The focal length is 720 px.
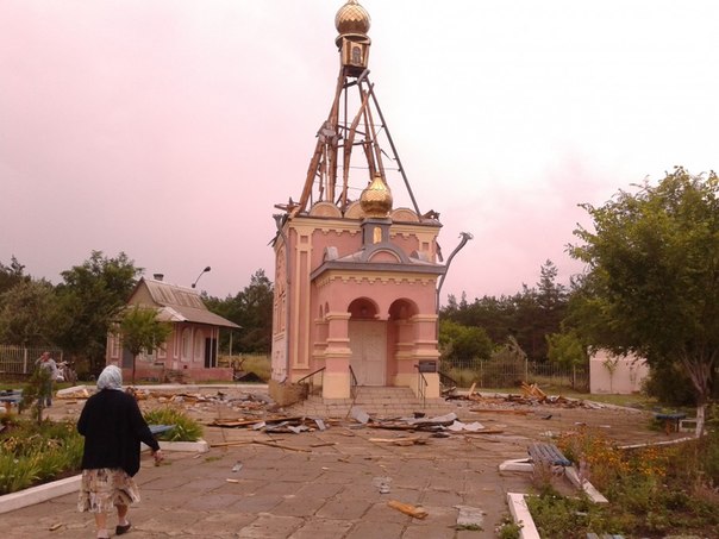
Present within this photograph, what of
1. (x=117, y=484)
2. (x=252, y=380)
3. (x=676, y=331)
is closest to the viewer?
(x=117, y=484)

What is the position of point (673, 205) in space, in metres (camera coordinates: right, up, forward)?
(7.72, 1.58, 17.80)

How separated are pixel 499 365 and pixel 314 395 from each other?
18.0 metres

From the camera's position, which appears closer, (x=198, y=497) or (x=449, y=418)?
(x=198, y=497)

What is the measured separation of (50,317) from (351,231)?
1553 cm

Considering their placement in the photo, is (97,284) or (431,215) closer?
(431,215)

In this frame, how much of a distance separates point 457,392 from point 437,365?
976 cm

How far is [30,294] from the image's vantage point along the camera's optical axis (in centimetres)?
3606

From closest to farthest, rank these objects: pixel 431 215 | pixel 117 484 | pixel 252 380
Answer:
pixel 117 484
pixel 431 215
pixel 252 380

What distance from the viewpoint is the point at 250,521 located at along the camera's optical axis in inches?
288

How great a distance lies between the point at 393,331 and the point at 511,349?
2163 centimetres

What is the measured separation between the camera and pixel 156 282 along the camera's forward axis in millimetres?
44188

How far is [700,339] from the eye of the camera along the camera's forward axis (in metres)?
14.8

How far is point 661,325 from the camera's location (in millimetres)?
14125

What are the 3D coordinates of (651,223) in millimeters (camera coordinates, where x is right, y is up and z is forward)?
(5677, 902, 14055)

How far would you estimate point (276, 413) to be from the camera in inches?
799

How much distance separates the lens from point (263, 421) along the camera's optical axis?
17047 mm

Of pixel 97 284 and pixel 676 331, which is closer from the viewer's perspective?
pixel 676 331

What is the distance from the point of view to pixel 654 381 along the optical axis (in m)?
25.5

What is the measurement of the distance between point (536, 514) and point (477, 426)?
9.91 m

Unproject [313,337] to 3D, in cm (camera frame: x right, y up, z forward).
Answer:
(-150, -222, 2369)

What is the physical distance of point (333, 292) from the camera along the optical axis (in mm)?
21297

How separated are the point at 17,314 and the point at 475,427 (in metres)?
26.6
